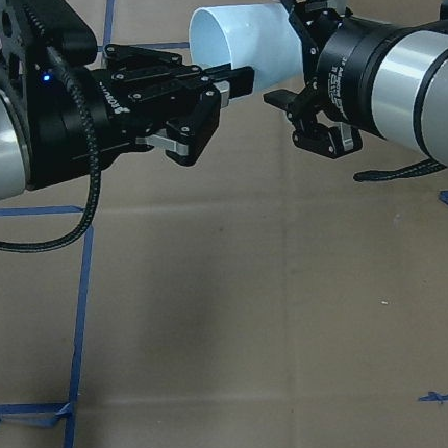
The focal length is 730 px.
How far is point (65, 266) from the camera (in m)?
0.866
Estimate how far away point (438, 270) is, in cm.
83.8
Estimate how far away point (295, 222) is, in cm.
87.3
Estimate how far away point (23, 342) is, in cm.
83.0
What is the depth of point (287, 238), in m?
0.864
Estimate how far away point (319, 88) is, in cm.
50.1
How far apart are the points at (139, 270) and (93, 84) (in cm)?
42.3
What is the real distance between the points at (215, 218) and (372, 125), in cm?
43.5
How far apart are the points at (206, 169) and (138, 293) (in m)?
0.176
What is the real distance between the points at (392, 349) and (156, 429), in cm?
27.0
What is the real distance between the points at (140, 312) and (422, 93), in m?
0.516
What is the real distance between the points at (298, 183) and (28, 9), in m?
0.513
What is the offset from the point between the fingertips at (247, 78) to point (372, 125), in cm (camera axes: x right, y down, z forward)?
8.4, 4.7, -9.3
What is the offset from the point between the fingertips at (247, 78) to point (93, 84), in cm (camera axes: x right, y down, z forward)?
-9.5, 2.1, -9.5
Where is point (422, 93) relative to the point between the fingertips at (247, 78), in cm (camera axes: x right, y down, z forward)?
10.6, 3.4, -14.2
